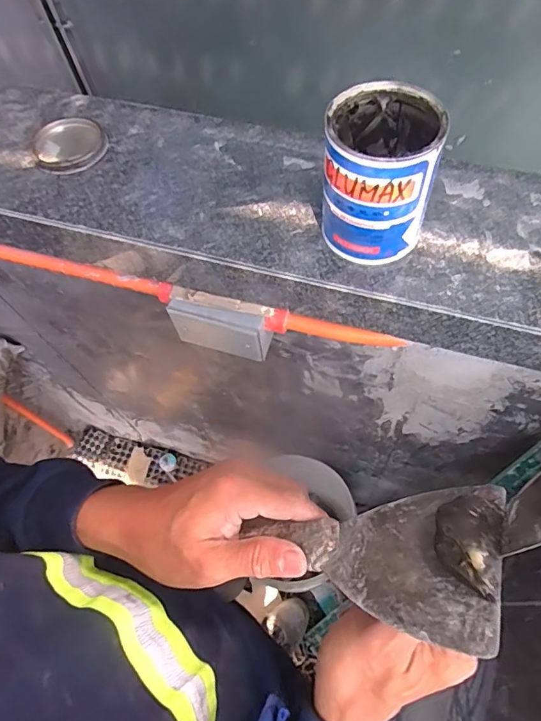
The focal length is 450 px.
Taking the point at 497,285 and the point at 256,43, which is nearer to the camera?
the point at 497,285

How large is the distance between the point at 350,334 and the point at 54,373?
918 millimetres

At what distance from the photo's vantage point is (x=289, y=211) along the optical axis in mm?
510

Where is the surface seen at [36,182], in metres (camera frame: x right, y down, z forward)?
(-0.273, -0.207, 0.564)

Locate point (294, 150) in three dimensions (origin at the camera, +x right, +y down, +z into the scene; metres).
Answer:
(0.030, -0.248, 0.556)

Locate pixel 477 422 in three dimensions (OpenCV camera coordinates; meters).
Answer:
(0.310, 0.093, 0.659)

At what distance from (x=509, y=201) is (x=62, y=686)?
0.56 m

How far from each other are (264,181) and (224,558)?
1.394ft

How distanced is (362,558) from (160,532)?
0.12 m

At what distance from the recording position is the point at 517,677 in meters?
0.61

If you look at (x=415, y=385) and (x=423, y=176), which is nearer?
(x=423, y=176)

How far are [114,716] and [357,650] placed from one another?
0.13 m

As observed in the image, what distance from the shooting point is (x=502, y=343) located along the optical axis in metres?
0.44

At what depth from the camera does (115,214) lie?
20.76 inches

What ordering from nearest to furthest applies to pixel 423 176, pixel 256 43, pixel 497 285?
pixel 423 176, pixel 497 285, pixel 256 43

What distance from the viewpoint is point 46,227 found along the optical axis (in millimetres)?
543

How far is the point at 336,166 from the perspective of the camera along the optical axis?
39.3 cm

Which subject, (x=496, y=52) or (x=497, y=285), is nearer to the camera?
(x=497, y=285)

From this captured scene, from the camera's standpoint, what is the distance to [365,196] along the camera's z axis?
39.3 cm

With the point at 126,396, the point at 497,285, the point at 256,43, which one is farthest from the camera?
the point at 126,396

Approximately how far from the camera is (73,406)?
4.566ft

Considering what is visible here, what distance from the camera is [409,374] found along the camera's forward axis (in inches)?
23.44

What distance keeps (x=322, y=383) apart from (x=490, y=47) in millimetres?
496
